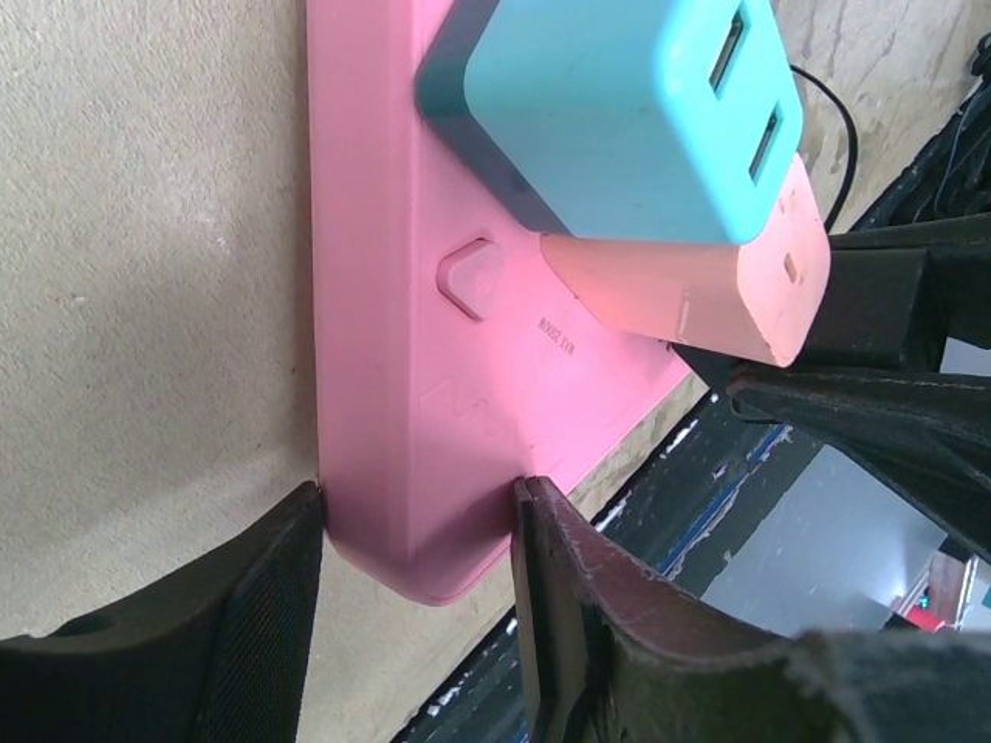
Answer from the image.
Measured left/right from the fingertips, the pink socket strip located at <400, 308> sits 0.003 meters left.
